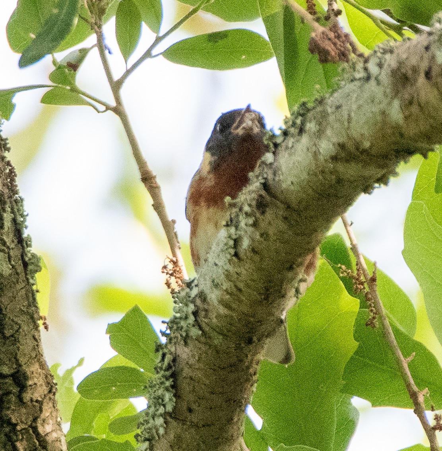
**I'd like to know the distance between the thin twig near column 139, row 157 and the green leaf near column 221, row 50. Give it in centimetres. Reply in plain English.**
Close to 5.7 cm.

**The surface at column 233, row 263 and the green leaf near column 221, row 50: which is further from the camera? Reply in plain English.**
The green leaf near column 221, row 50 sits farther back.

**From the camera's viewpoint, is the surface at column 408, row 66 closer in than the bird perched on branch near column 225, row 182? Return a boolean.**
true

**What's the range from the camera to the thin twig near column 139, row 157 (centimetres)? Reply in plain English.**
37.4 cm, roughly.

**What's the depth to the brown seed cluster near column 173, row 274 (centimetres)? Reply in plain English.**
Roughly 36.2 cm.

**Range to the surface at column 281, row 36 (centimetres)? Reply in plain English.**
I'd estimate 33.6 cm.

